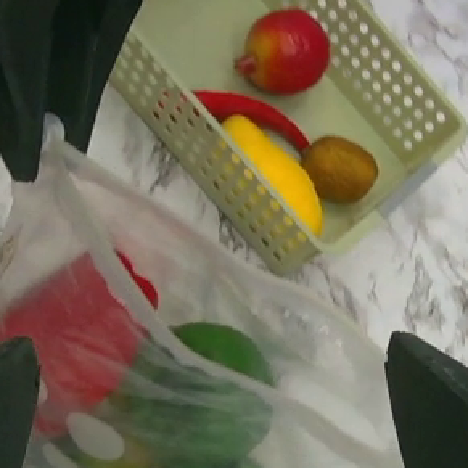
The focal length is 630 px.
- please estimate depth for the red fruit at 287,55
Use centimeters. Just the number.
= 52.4
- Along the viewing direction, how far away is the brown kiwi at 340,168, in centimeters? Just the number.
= 52.7
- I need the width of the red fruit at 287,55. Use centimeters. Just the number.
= 6.9
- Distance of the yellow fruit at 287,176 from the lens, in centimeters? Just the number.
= 48.7
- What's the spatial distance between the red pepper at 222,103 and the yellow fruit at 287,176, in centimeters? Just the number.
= 9.0
